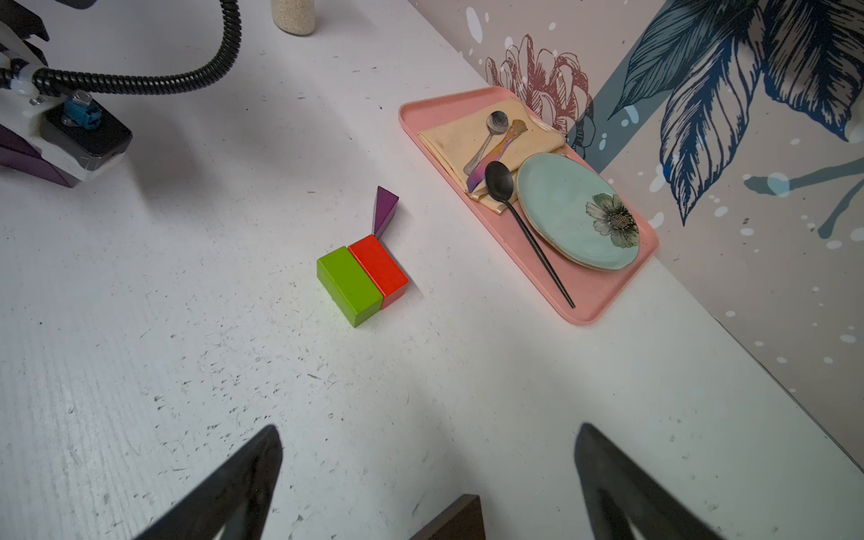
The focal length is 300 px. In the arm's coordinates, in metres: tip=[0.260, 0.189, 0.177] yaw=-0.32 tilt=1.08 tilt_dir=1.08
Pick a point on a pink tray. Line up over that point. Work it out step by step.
Pink tray: pixel (592, 287)
Where the gripper would land: (360, 465)
Gap right in the image ≈ 0.267 m
Gap up in the image ≈ 0.187 m
Image right, in the arm's axes = (cos(yaw), sin(yaw)) = (cos(-0.32), sin(-0.32)) = (0.949, -0.315)
Image up, in the arm's axes = (-sin(yaw), cos(yaw)) = (0.315, 0.949)
Move = gap right × image right + gap up × image up = 0.267 × (0.949, -0.315) + 0.187 × (0.315, 0.949) = (0.312, 0.093) m
Goal = tip + move = (0.260, 0.189) + (0.312, 0.093) = (0.572, 0.282) m
Length of the move = √(0.312² + 0.093²) = 0.326 m
Already lined up (within 0.02 m)? 0.326 ≥ 0.02, so no
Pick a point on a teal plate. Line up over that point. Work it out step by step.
Teal plate: pixel (577, 212)
Where the gripper would land: (360, 465)
Gap right in the image ≈ 0.273 m
Gap up in the image ≈ 0.304 m
Image right, in the arm's axes = (cos(yaw), sin(yaw)) = (cos(-0.32), sin(-0.32)) = (0.949, -0.315)
Image up, in the arm's axes = (-sin(yaw), cos(yaw)) = (0.315, 0.949)
Move = gap right × image right + gap up × image up = 0.273 × (0.949, -0.315) + 0.304 × (0.315, 0.949) = (0.355, 0.203) m
Goal = tip + move = (0.260, 0.189) + (0.355, 0.203) = (0.615, 0.392) m
Length of the move = √(0.355² + 0.203²) = 0.409 m
Already lined up (within 0.02 m)? 0.409 ≥ 0.02, so no
